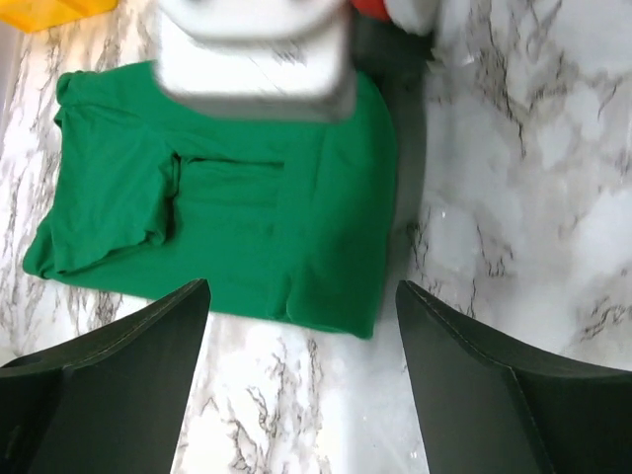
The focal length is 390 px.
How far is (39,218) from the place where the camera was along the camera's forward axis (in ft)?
1.453

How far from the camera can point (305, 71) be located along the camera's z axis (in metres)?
0.073

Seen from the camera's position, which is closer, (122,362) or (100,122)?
(122,362)

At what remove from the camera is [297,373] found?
244 millimetres

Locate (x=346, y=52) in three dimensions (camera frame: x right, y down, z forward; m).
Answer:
(0.005, -0.036, 0.073)

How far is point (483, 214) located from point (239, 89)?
16.1 cm

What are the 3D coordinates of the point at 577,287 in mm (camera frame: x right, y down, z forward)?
(119, 21, 176)

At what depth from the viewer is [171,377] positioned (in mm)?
112

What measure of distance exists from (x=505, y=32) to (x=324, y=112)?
18.1cm

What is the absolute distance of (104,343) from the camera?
86 mm

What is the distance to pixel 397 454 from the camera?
0.206 metres

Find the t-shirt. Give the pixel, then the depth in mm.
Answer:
(246, 227), 269 mm

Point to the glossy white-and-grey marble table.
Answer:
[513,197]

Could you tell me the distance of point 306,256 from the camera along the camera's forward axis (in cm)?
19.7

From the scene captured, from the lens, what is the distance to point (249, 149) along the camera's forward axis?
0.914 feet

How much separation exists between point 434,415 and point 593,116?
166 millimetres

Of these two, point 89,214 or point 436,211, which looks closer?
point 436,211

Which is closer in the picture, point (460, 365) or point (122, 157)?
point (460, 365)

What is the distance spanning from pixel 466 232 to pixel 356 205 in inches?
2.37
